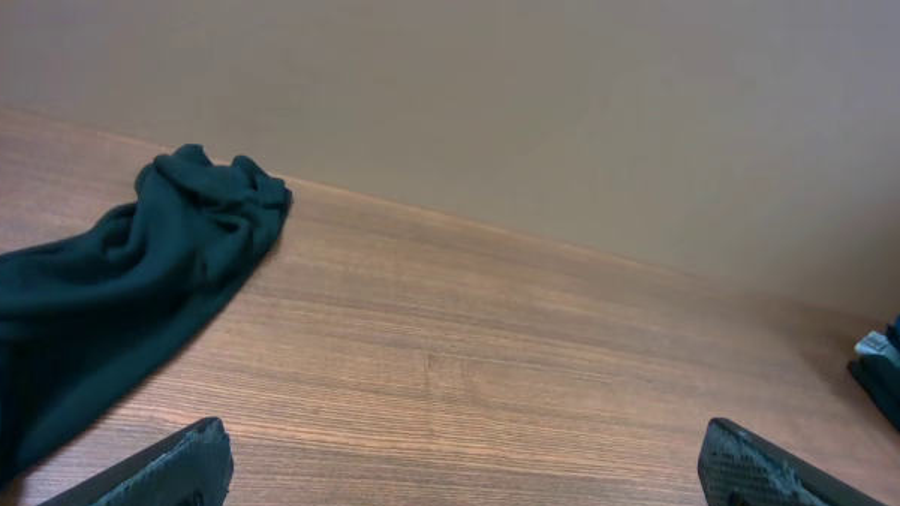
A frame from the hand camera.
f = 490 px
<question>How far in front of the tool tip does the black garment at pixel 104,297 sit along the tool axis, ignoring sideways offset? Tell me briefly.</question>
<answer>16.8 cm ahead.</answer>
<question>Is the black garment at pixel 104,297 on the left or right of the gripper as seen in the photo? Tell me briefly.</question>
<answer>Left, as far as I can tell.</answer>
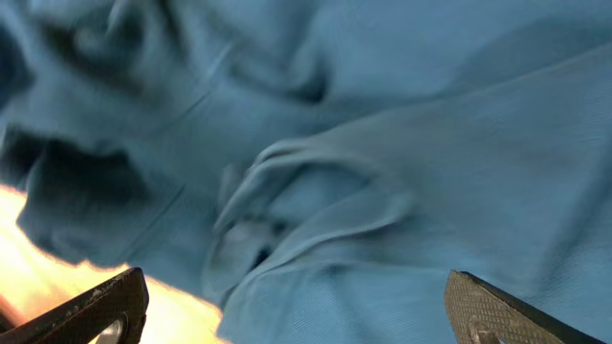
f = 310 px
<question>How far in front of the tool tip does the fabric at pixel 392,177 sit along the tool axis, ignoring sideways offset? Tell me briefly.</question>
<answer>7.6 cm ahead.</answer>
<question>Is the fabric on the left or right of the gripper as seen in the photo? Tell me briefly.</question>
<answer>Right, as far as I can tell.</answer>
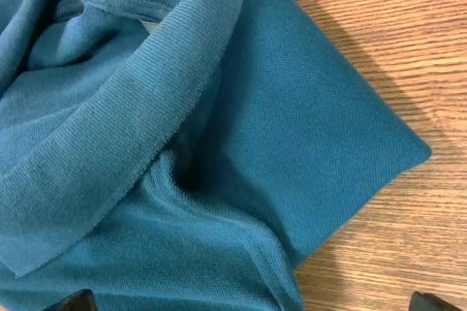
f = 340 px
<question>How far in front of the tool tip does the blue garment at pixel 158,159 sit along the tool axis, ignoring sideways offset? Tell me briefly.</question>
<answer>9.0 cm ahead.</answer>
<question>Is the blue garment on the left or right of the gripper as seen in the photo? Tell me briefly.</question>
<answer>Left, as far as I can tell.</answer>
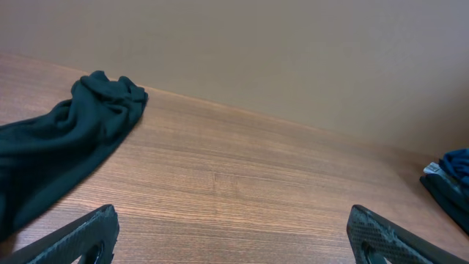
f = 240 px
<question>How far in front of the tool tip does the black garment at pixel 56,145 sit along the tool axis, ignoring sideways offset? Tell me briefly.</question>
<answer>16.9 cm ahead.</answer>
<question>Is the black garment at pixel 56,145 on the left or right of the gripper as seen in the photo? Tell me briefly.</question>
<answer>Left, as far as I can tell.</answer>
